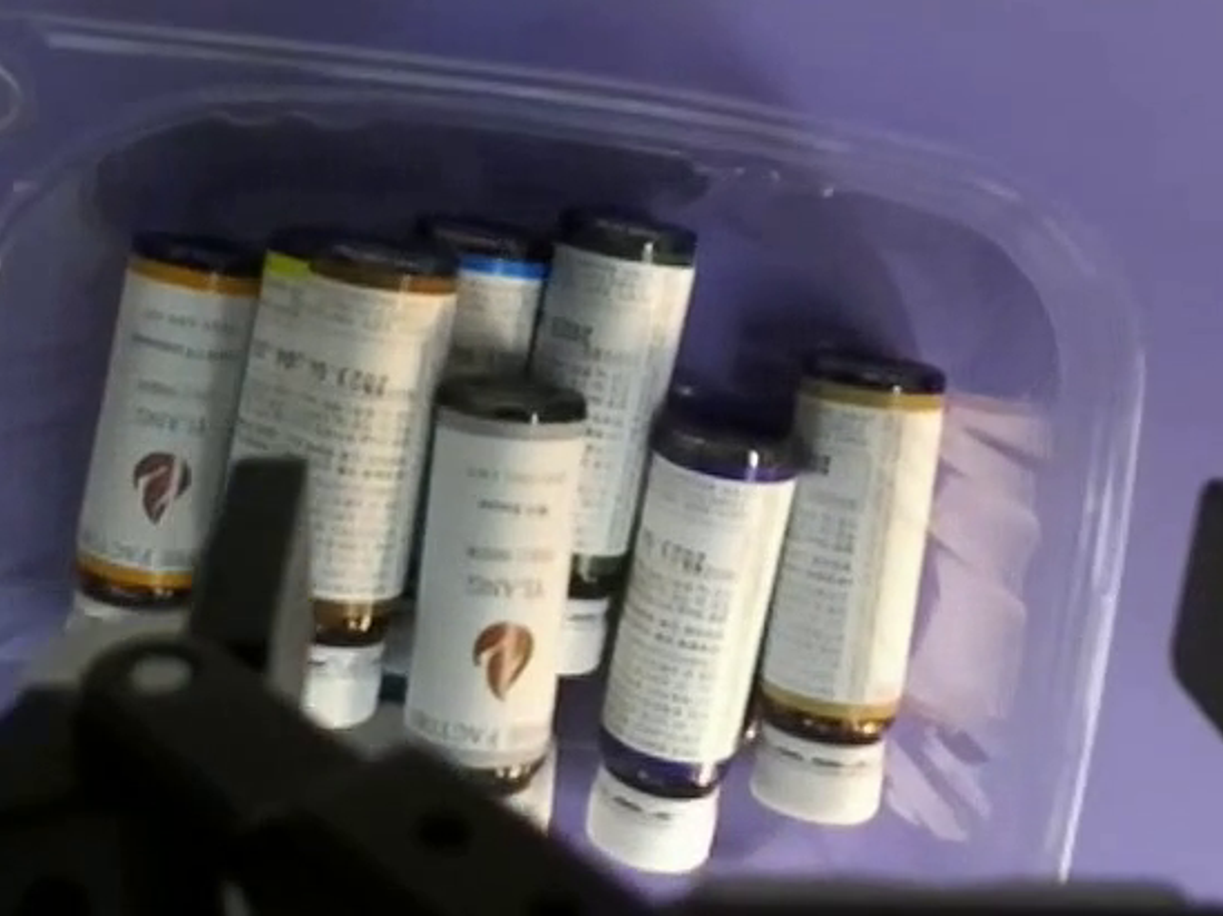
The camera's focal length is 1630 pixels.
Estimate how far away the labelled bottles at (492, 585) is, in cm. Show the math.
Physical size ≈ 2.4 cm
Edge pixels: (418, 578), (566, 592)
Size in the image = √((566 − 418)² + (592 − 578)²) = 149 px
Distance from the camera = focal length × physical size ÷ size in the image = 1630 × 2.4 ÷ 149 = 26.3 cm
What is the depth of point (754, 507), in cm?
26.6
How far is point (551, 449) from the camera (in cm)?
25.4
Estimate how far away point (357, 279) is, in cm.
25.2
